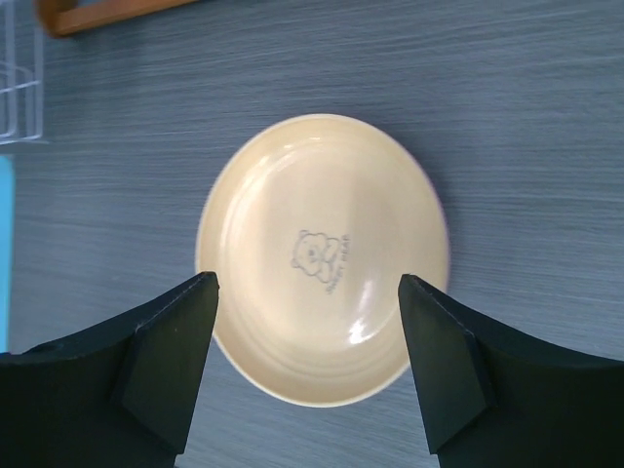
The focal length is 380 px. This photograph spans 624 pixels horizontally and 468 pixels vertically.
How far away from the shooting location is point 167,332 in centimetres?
9.8

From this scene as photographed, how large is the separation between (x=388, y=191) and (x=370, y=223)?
2.6 cm

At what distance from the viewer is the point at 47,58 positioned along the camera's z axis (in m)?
0.460

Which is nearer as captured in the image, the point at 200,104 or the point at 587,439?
the point at 587,439

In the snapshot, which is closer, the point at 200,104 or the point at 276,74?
the point at 276,74

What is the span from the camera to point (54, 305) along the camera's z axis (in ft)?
1.486

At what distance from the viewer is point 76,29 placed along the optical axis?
0.414 meters

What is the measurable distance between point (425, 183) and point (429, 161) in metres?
0.059

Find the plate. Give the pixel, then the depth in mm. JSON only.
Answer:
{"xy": [322, 224], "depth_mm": 290}

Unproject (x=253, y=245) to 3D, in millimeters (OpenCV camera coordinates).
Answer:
(-49, 10, 316)

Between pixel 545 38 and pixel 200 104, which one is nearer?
pixel 545 38

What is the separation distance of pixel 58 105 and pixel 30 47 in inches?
3.78

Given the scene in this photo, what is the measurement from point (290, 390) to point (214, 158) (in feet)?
0.715

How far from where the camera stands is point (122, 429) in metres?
0.076

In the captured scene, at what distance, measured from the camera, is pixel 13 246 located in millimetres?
486

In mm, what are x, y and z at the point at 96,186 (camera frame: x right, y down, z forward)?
(-244, -53, 425)

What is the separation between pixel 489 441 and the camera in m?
0.075

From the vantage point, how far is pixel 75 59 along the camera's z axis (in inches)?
17.30
